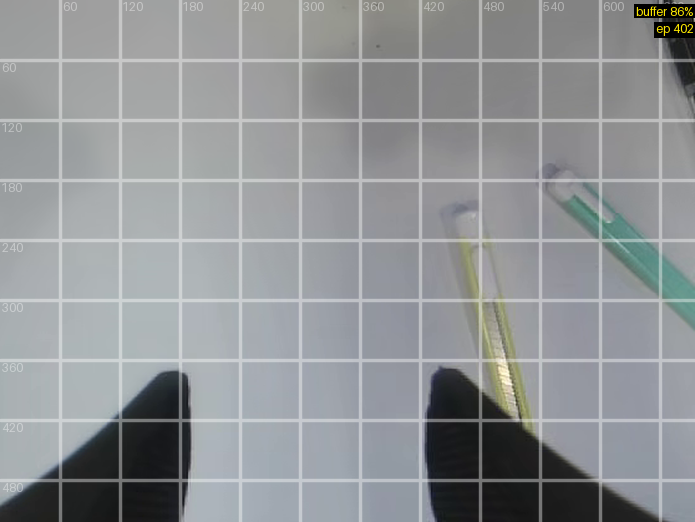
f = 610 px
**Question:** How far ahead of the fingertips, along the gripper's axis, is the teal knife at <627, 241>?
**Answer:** 0.213 m from the fingertips.

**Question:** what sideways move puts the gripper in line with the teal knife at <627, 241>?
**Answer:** From here, 0.174 m right.

